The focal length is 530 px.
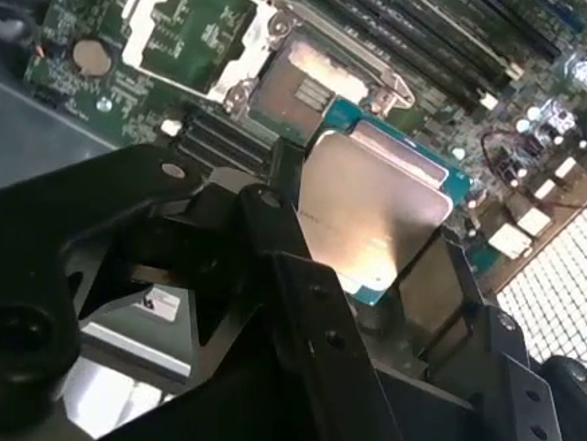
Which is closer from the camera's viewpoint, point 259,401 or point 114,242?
point 259,401

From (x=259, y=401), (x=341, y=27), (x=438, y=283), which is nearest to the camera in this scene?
(x=259, y=401)

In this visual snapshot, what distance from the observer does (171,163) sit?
11.0 centimetres

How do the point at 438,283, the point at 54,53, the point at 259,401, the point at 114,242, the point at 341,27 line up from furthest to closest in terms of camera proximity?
the point at 54,53, the point at 341,27, the point at 438,283, the point at 114,242, the point at 259,401

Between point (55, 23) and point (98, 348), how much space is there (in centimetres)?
19.0

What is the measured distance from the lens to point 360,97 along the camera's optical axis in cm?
30.9

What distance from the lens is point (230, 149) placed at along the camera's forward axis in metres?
0.333

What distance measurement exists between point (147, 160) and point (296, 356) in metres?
0.054

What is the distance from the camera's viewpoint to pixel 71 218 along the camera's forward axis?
0.276ft

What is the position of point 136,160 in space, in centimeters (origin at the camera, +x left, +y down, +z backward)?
(3.0, -1.1, -10.5)

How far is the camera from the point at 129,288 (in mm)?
100

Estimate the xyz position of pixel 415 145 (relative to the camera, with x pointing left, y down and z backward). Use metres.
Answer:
(-0.032, -0.019, -0.136)

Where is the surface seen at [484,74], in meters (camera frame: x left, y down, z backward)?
(-0.108, -0.083, -0.292)

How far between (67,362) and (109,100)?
0.944ft

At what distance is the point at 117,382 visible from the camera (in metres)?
0.429

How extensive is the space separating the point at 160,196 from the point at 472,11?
9.65 inches

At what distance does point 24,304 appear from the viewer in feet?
0.220

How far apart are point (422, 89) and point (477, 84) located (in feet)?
0.103

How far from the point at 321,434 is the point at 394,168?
0.285ft

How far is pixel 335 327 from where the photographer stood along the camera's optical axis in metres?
0.080

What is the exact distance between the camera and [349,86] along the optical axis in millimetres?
307

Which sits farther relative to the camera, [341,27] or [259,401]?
[341,27]

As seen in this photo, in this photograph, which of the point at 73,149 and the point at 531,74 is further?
the point at 73,149
